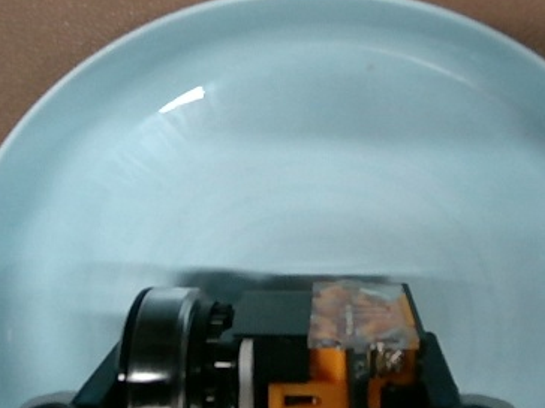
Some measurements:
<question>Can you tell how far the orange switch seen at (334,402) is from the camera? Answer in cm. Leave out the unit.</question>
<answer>12.5</answer>
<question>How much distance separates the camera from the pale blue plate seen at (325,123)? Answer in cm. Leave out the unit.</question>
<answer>14.3</answer>
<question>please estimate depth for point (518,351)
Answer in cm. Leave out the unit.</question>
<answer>15.1</answer>
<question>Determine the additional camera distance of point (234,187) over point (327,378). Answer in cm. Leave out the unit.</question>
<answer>2.4</answer>
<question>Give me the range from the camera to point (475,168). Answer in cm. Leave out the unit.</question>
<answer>14.1</answer>
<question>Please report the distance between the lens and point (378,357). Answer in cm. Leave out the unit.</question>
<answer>12.5</answer>
